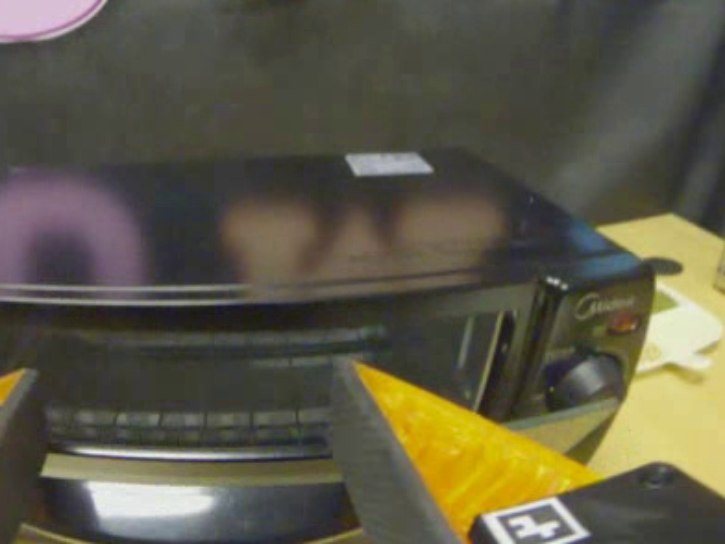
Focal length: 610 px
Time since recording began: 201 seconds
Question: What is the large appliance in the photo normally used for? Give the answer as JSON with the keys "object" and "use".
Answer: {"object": "toaster oven", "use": "toasting, baking or heating food"}

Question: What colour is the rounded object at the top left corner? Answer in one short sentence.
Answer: It is pale pink with a purple edge.

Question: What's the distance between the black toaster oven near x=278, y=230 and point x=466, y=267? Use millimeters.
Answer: approx. 82mm

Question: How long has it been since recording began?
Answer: 201 seconds

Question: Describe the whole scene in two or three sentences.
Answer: A toaster oven with a glass door and a control knob sits close to the camera on a light-coloured surface. The gripper's two jaws reach in from the bottom of the view, in front of the oven. Behind it is a dark backdrop, and part of a rounded object shows at the top left.

